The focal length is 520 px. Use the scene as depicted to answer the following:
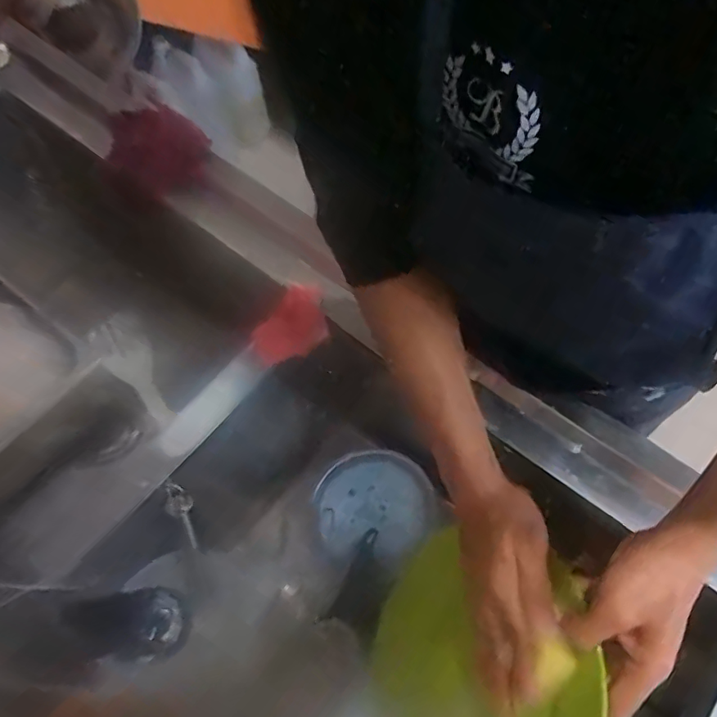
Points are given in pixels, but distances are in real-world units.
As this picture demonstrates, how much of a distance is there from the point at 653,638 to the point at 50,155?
1.14m

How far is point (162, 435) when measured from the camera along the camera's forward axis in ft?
1.71

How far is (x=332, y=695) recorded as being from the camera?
21.99 inches

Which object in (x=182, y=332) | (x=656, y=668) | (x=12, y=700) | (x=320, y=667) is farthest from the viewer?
(x=182, y=332)

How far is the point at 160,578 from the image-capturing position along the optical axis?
1.860ft

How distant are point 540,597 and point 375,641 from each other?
0.34 m

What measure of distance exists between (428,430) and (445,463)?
0.102 feet

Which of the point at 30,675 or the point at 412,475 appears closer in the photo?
the point at 30,675

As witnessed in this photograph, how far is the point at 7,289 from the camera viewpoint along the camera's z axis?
88.8 centimetres

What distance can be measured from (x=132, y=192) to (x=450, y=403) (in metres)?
0.53

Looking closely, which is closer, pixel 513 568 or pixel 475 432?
pixel 513 568

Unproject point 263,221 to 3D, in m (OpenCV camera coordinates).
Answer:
(-0.158, -0.230, 0.955)

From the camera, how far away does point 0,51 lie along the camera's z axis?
0.81m

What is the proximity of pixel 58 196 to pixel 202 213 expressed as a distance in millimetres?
313

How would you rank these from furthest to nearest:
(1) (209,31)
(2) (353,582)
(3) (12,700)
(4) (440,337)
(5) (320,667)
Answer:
(1) (209,31) → (2) (353,582) → (5) (320,667) → (3) (12,700) → (4) (440,337)

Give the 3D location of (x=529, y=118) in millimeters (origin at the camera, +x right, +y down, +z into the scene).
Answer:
(81, -111, 248)

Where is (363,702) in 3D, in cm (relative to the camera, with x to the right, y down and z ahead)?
(0.6, 38.9, 55.3)

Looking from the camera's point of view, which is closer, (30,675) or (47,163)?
(30,675)

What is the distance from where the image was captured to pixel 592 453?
0.48 meters

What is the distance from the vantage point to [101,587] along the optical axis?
52.6 cm

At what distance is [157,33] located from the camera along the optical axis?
62.50 inches

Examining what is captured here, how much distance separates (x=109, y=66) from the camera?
1186 millimetres

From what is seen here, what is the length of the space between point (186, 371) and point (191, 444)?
47.3 cm
